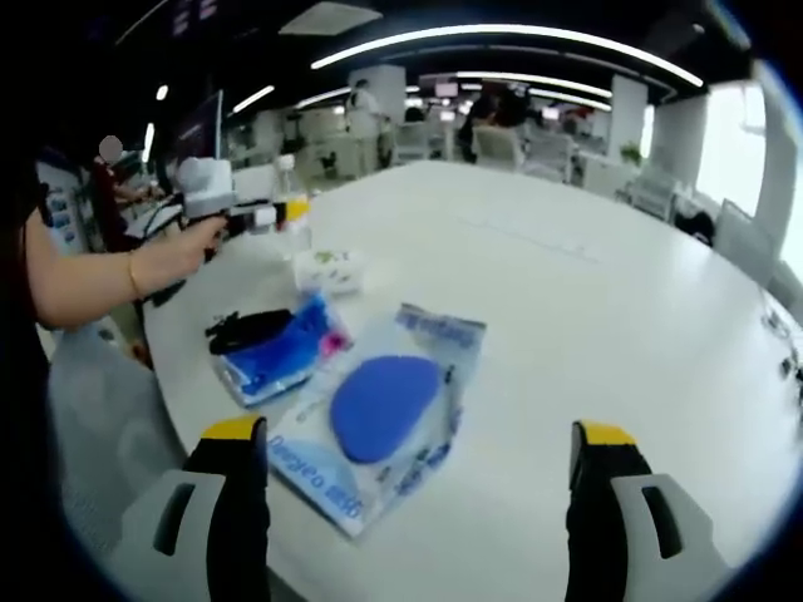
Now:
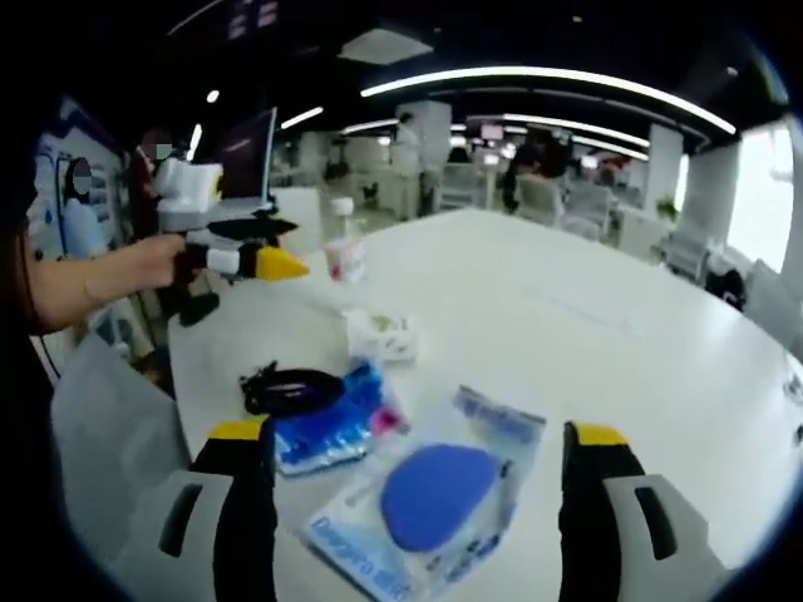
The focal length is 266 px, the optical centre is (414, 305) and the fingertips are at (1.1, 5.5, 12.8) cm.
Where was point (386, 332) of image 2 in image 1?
[328, 264]
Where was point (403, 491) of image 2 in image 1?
[350, 404]
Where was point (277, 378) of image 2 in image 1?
[237, 323]
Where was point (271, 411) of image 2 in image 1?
[229, 349]
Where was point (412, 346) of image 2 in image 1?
[356, 276]
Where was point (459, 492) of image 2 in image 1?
[404, 400]
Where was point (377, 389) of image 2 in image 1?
[321, 312]
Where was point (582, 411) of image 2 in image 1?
[534, 330]
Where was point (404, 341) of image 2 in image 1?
[347, 271]
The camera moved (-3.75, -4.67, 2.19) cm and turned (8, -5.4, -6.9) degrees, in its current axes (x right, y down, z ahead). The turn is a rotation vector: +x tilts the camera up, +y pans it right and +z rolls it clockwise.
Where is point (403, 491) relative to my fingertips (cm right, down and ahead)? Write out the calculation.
Same point in image 1: (350, 404)
Lens distortion: too large to triangulate
Depth by eye ≈ 17.7 cm
Right of the camera ≈ -0.9 cm
Down from the camera ≈ 15.0 cm
Offset = (right, down, depth) - fingertips = (-0.9, 15.0, 17.7) - (1.1, 5.5, 12.8) = (-2.0, 9.5, 4.9) cm
If I closed now, would that point be between the fingertips? no
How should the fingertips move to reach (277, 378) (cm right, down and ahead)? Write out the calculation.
Same point in image 1: (237, 323)
Lens distortion: too large to triangulate
Depth by eye ≈ 27.6 cm
Right of the camera ≈ -16.2 cm
Down from the camera ≈ 8.6 cm
Offset = (right, down, depth) - fingertips = (-16.2, 8.6, 27.6) - (1.1, 5.5, 12.8) = (-17.3, 3.1, 14.8) cm
If I closed now, would that point be between the fingertips? no
